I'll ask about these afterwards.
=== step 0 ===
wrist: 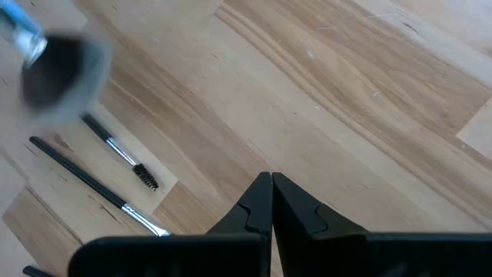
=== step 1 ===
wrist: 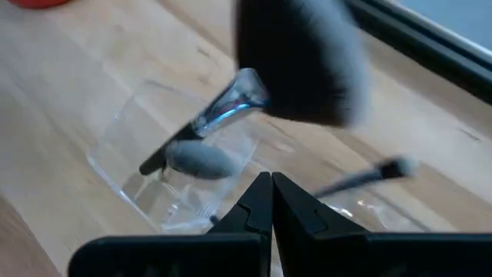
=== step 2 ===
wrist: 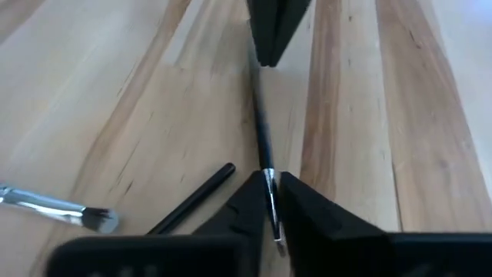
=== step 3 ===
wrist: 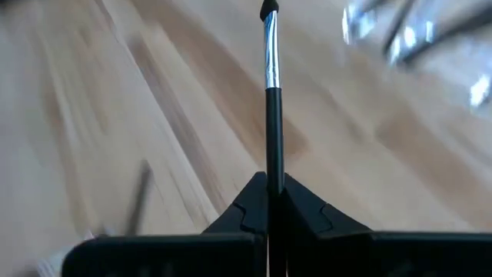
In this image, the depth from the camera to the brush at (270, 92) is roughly 9cm.
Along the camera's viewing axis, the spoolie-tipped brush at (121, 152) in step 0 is 19cm out.
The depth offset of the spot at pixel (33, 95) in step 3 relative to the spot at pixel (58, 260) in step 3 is 9cm.
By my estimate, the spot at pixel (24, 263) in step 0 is 20cm from the camera.
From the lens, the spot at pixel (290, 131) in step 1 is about 21cm away.
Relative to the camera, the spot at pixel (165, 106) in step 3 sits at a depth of 23cm.
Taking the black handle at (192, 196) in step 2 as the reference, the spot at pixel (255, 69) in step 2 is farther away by 3cm.
